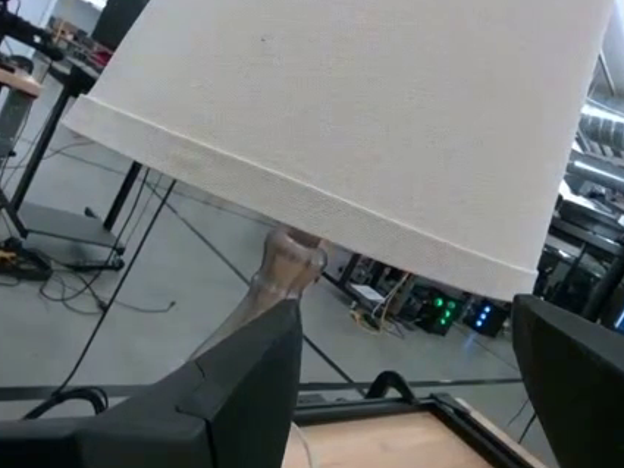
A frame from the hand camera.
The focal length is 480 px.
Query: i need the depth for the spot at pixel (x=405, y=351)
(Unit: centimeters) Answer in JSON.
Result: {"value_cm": 408.9}
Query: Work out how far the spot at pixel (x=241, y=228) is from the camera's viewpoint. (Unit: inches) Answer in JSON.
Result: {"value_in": 213.8}
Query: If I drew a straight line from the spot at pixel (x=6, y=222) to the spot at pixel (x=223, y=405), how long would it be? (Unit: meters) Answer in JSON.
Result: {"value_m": 3.173}
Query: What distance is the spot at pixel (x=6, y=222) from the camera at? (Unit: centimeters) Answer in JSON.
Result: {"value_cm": 277.0}
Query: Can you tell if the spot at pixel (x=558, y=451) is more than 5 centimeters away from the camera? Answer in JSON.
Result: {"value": true}
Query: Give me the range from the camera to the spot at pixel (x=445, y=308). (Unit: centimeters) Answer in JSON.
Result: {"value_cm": 512.1}
